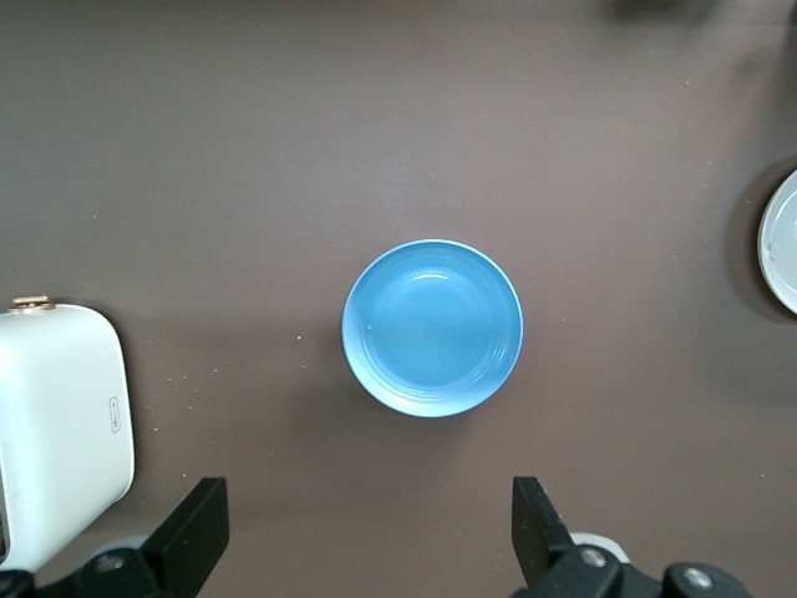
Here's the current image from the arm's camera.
Q1. how much to nudge the hand left or right for the blue plate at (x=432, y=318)
A1. 0.043 m right

Q2. how far is the blue plate off the gripper line vertically in the hand cam
A2. 0.012 m up

Q3. What's the range from the camera to the blue plate?
A3. roughly 0.546 m

